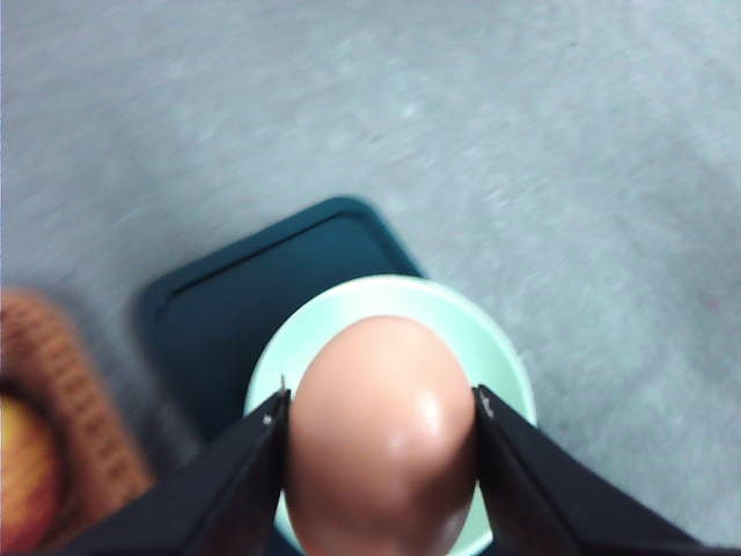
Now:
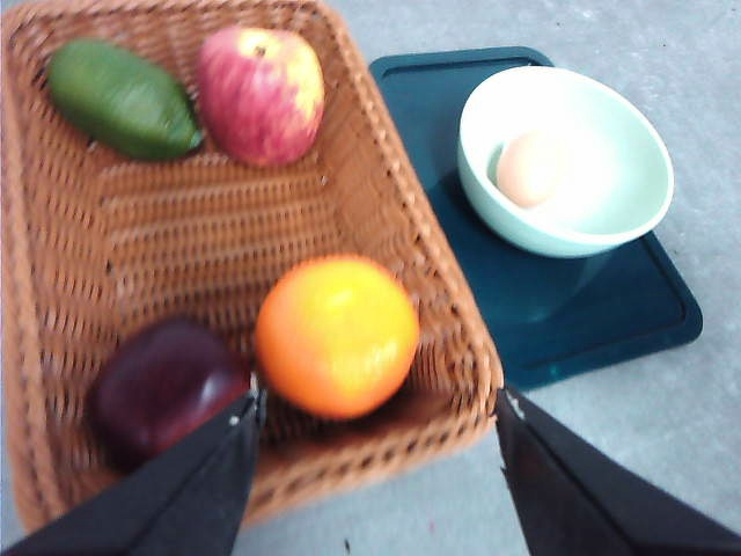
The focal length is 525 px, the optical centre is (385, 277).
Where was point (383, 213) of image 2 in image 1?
out of view
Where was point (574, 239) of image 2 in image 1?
out of view
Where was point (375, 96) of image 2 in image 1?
[119, 443]
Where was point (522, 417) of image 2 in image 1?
on the gripper
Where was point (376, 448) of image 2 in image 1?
out of view
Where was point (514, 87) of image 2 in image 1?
[321, 314]
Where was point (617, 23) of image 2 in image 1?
[445, 113]
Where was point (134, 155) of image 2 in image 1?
out of view
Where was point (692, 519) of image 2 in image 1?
on the gripper
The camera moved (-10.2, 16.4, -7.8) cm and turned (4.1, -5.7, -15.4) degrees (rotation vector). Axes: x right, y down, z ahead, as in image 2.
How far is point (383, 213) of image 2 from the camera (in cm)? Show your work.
Match in image 1: out of view, so can't triangulate
Depth by eye ~ 29.4 cm
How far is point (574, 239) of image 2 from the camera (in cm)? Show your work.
Match in image 1: out of view, so can't triangulate
Depth by eye ~ 29.9 cm
